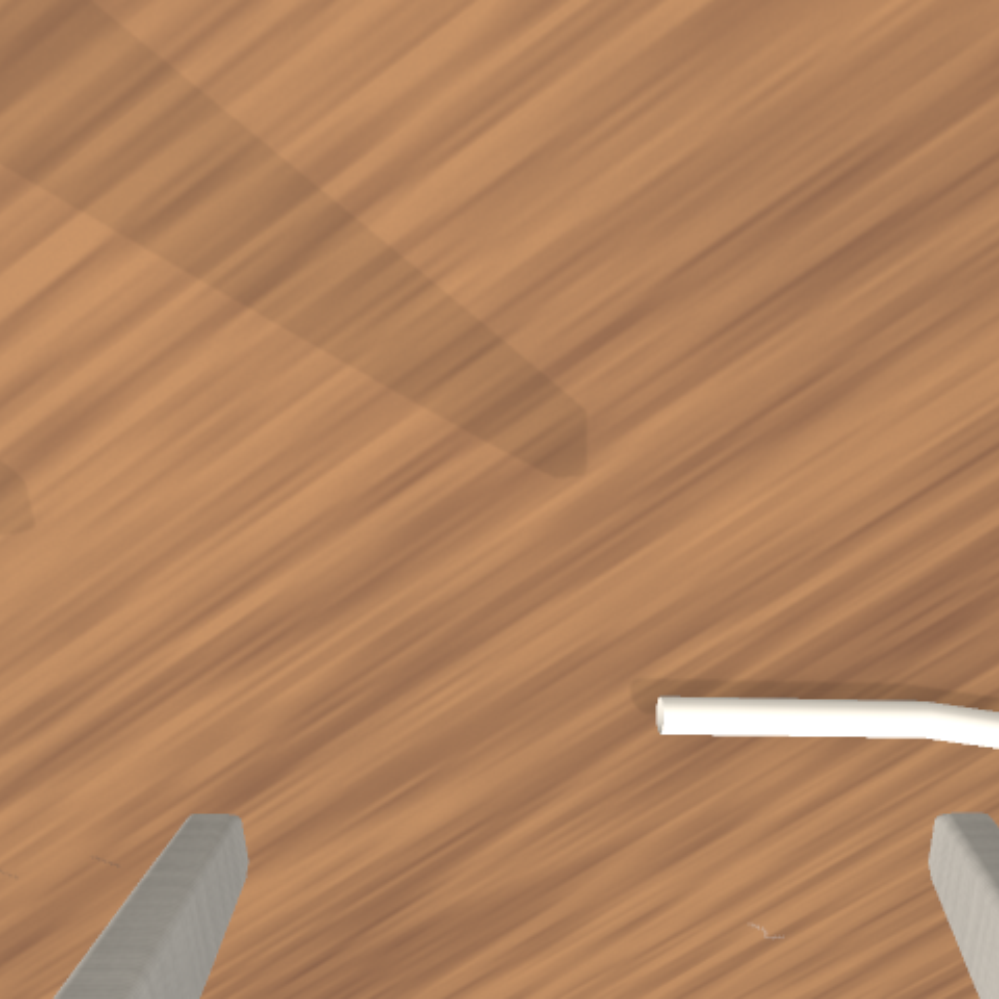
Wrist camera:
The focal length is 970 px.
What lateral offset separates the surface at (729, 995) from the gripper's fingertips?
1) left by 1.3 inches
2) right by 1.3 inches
2
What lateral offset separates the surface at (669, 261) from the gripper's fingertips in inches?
Right by 0.5 inches
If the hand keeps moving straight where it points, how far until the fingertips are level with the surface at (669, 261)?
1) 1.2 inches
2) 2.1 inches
2
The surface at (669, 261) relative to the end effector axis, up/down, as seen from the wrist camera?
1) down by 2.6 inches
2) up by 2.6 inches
2
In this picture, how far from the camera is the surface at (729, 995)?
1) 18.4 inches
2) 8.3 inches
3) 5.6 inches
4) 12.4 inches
2
